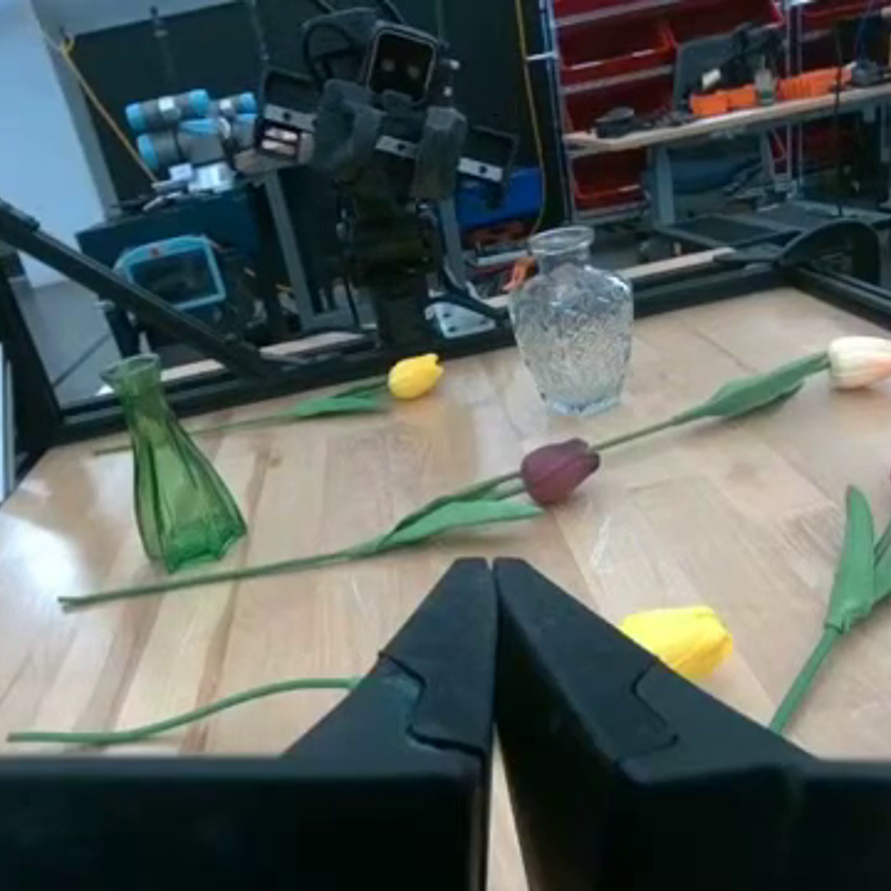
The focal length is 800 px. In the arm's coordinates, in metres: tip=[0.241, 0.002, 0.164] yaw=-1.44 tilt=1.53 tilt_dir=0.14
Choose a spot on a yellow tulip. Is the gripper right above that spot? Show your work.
Yellow tulip: at (681, 632)
Where the gripper would land: below the image
Offset right in the image ≈ 0.061 m
Offset up in the image ≈ 0.162 m
Image right, in the arm's axes = (cos(yaw), sin(yaw)) = (cos(-1.44), sin(-1.44)) = (0.130, -0.991)
Image up, in the arm's axes = (-sin(yaw), cos(yaw)) = (0.991, 0.130)
Move = offset right · image right + offset up · image up = 0.061 · (0.130, -0.991) + 0.162 · (0.991, 0.130) = (0.168, -0.039) m
Goal = tip + move = (0.241, 0.002) + (0.168, -0.039) = (0.409, -0.037) m
Distance to move = √(0.168² + (-0.039)²) = 0.172 m
Lined up (within 0.02 m)? 0.172 ≥ 0.02, so no
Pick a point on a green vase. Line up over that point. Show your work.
Green vase: at (186, 516)
Where the gripper would land: below the image
Offset right in the image ≈ -0.190 m
Offset up in the image ≈ 0.349 m
Image right, in the arm's axes = (cos(yaw), sin(yaw)) = (cos(-1.44), sin(-1.44)) = (0.130, -0.991)
Image up, in the arm's axes = (-sin(yaw), cos(yaw)) = (0.991, 0.130)
Move = offset right · image right + offset up · image up = -0.190 · (0.130, -0.991) + 0.349 · (0.991, 0.130) = (0.321, 0.234) m
Goal = tip + move = (0.241, 0.002) + (0.321, 0.234) = (0.562, 0.236) m
Distance to move = √(0.321² + 0.234²) = 0.397 m
Lined up to begin with (within 0.02 m)? 0.397 ≥ 0.02, so no
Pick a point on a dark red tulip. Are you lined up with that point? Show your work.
Dark red tulip: at (555, 469)
Where the gripper would land: below the image
Offset right in the image ≈ 0.038 m
Offset up in the image ≈ 0.335 m
Image right, in the arm's axes = (cos(yaw), sin(yaw)) = (cos(-1.44), sin(-1.44)) = (0.130, -0.991)
Image up, in the arm's axes = (-sin(yaw), cos(yaw)) = (0.991, 0.130)
Move = offset right · image right + offset up · image up = 0.038 · (0.130, -0.991) + 0.335 · (0.991, 0.130) = (0.337, 0.006) m
Goal = tip + move = (0.241, 0.002) + (0.337, 0.006) = (0.578, 0.008) m
Distance to move = √(0.337² + 0.006²) = 0.337 m
Lined up (within 0.02 m)? 0.337 ≥ 0.02, so no
